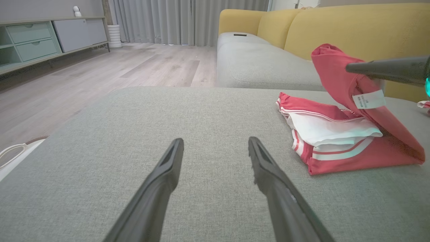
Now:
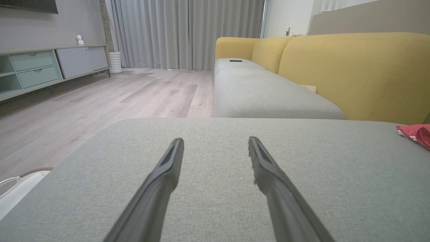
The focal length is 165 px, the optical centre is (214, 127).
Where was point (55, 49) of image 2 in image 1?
[52, 20]
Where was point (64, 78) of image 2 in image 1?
[63, 52]
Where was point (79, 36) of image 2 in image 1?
[76, 7]
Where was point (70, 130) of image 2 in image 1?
[72, 103]
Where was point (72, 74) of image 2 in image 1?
[71, 48]
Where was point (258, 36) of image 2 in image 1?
[265, 9]
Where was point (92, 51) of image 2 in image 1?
[90, 23]
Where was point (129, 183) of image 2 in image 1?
[130, 139]
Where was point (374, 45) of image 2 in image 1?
[386, 17]
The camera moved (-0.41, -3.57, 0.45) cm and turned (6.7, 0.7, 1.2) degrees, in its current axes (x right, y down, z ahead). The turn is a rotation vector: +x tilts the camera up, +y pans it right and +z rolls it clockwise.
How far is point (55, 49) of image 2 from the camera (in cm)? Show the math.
Match in image 1: (52, 20)
Lens distortion: too large to triangulate
Estimated depth ≈ 164.5 cm
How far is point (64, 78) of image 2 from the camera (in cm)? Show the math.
Match in image 1: (63, 52)
Lens distortion: too large to triangulate
Estimated depth ≈ 181.7 cm
